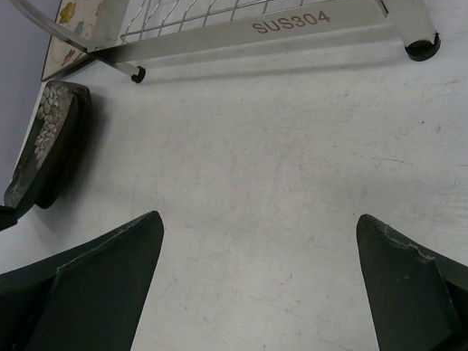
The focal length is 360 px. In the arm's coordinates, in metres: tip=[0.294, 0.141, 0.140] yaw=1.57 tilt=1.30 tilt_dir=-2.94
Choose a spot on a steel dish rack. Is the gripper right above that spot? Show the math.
Steel dish rack: pixel (166, 7)
Going straight down, the gripper lands at: (370, 256)
Offset right in the picture ≈ -0.253 m
Offset up in the picture ≈ 0.356 m
Picture right, in the arm's axes = (cos(yaw), sin(yaw)) = (cos(1.57), sin(1.57)) = (0.001, 1.000)
Picture up, in the arm's axes = (-sin(yaw), cos(yaw)) = (-1.000, 0.001)
Move = offset right × picture right + offset up × picture up = -0.253 × (0.001, 1.000) + 0.356 × (-1.000, 0.001) = (-0.356, -0.253) m
Target = tip + move = (0.294, 0.141) + (-0.356, -0.253) = (-0.062, -0.112) m
Length of the move = √((-0.356)² + (-0.253)²) = 0.437 m
Lined up (within 0.02 m)? 0.437 ≥ 0.02, so no
